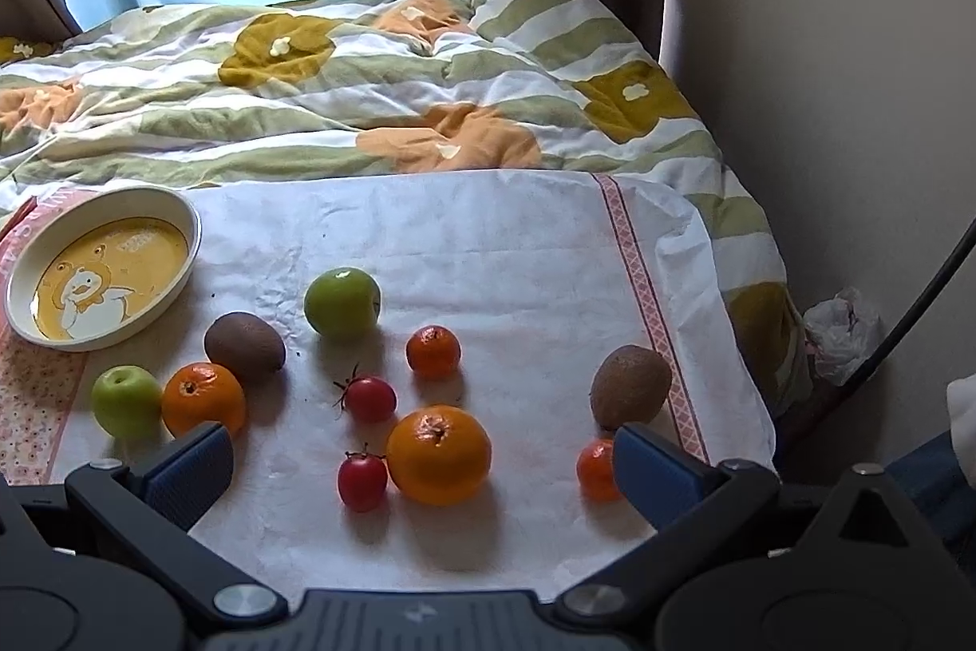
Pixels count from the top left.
Operator: Measure the width of the cherry tomato located at (362, 474) from the image. (in centimeters) Return JSON.
Robot: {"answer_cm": 3.0}
Operator: Ranking the white cloth located at (509, 259) and the cherry tomato located at (362, 474) by distance from the camera, which comes out farther? Return JSON.
Robot: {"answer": "white cloth"}
Operator: Find the real distance, not the image one, between the white cloth located at (509, 259) and the cherry tomato located at (362, 474). (in centimeters) Return JSON.
Robot: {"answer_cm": 23.2}
Operator: Quick one: depth of the bowl located at (100, 273) in centimeters? Return JSON.
Robot: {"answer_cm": 49.7}
